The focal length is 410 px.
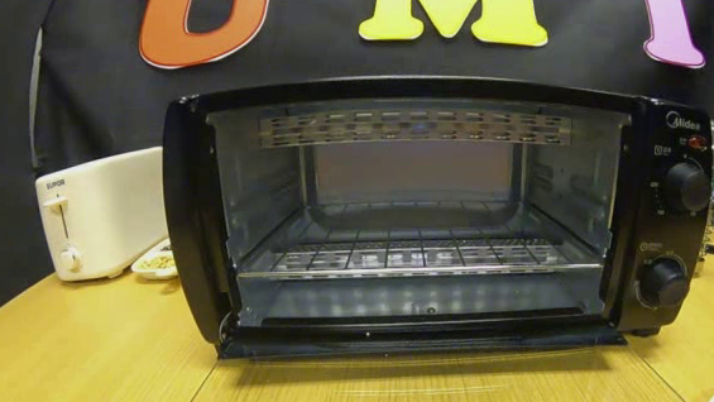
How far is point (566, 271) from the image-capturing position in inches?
9.19

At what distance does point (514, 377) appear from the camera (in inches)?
7.78

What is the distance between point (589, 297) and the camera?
0.220 metres

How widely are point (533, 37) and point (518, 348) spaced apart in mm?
627

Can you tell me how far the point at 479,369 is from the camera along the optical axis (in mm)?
210

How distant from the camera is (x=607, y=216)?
0.208 m

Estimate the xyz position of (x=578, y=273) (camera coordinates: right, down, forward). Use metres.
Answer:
(0.144, 0.050, 0.231)

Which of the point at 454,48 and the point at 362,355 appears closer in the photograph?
the point at 362,355

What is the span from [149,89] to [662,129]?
0.758 m

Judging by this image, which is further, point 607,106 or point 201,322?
point 201,322

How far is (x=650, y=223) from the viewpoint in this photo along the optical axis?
0.184m

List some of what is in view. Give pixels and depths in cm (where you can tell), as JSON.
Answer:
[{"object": "wooden table", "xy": [61, 391]}, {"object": "white toaster", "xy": [101, 210], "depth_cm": 40.2}, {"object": "wire rack", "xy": [415, 258]}]

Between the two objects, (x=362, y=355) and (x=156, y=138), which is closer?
(x=362, y=355)

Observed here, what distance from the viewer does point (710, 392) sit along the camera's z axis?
14.3cm

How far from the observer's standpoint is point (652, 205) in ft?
0.599

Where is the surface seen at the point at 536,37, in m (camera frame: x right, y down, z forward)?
(0.287, -0.347, 0.614)

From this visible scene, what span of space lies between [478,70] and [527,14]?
0.540ft

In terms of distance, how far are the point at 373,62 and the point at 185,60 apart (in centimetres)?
33.8
